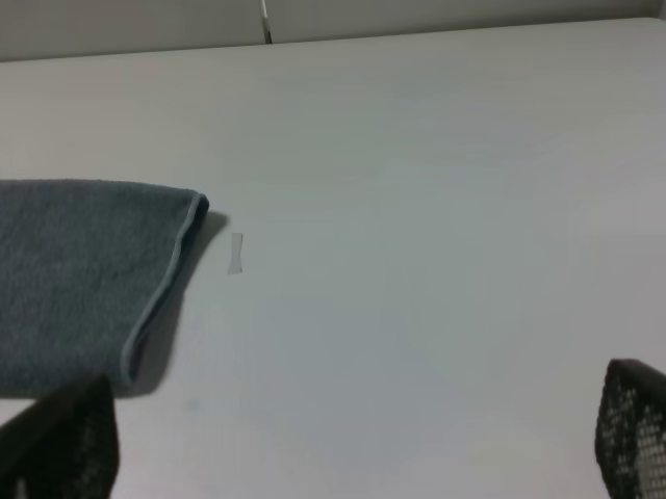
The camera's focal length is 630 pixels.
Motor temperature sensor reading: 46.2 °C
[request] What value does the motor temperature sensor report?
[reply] The motor temperature sensor reports 46.2 °C.
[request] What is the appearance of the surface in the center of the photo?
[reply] It is a smooth, plain, pale grey or white flat surface.
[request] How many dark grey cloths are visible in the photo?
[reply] There is one dark grey cloth visible.
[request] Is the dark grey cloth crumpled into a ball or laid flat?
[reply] The dark grey cloth is laid flat.
[request] depth from camera for the towel seen at <83, 269>
Answer in metres. Leave out the unit.
[reply] 0.46
